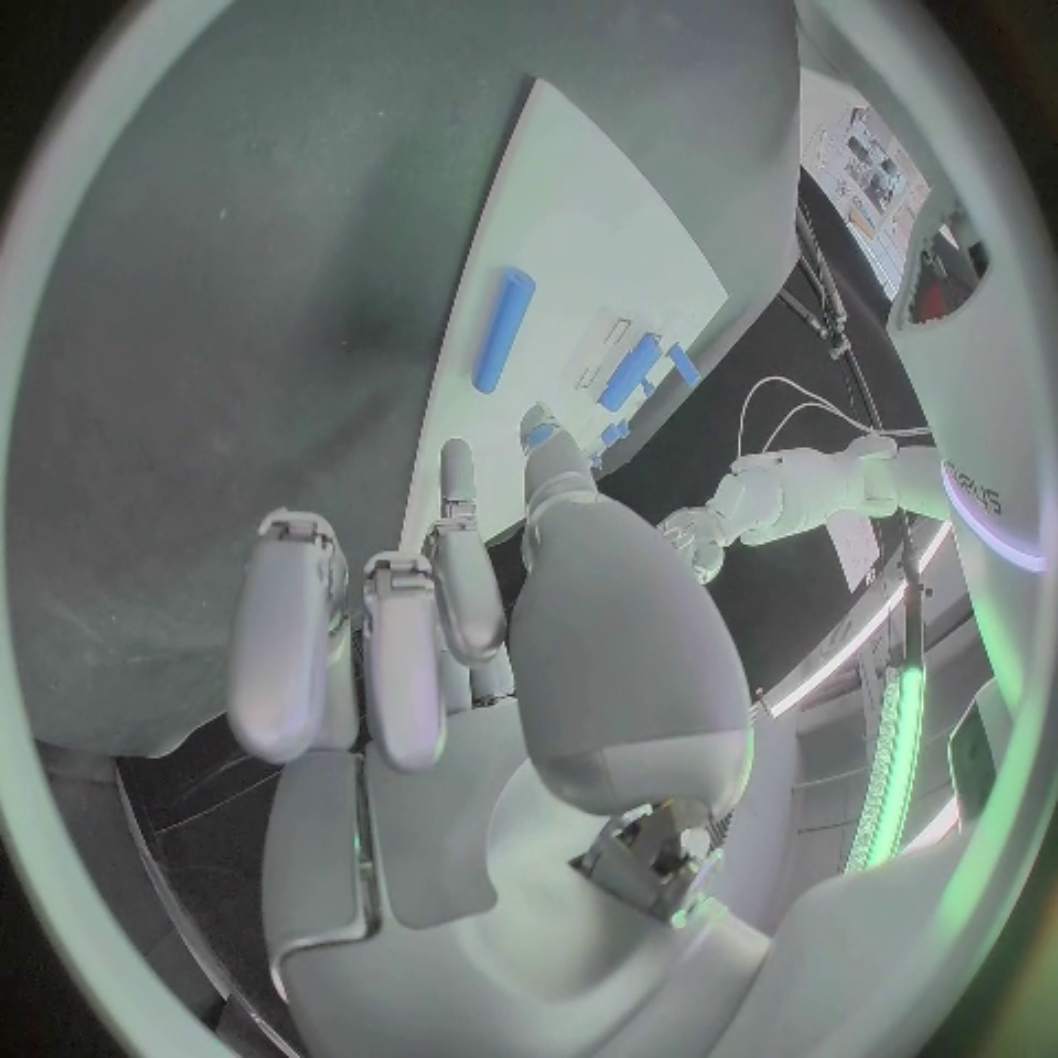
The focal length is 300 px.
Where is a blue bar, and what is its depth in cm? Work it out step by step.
Position in the image: (501, 329)
Endpoints: (485, 393), (521, 272)
Apparent span = √((521 - 485)² + (393 - 272)²) = 126 px
Actual span ≈ 4.8 cm
Depth = focal length × actual span / apparent span = 300 × 4.8 / 126 = 11.4 cm
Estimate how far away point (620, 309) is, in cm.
17.8
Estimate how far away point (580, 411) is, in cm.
28.0
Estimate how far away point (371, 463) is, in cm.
15.2
